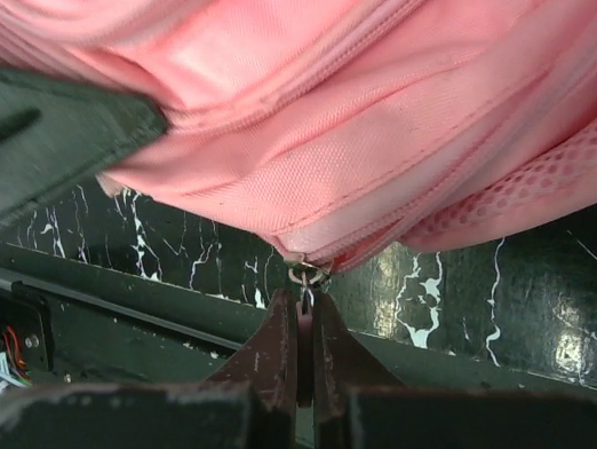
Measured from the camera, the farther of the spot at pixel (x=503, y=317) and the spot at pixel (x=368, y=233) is the spot at pixel (x=503, y=317).
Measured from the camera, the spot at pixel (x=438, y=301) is 22.7 centimetres away.
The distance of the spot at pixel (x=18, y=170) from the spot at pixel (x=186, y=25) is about 6.4 centimetres.
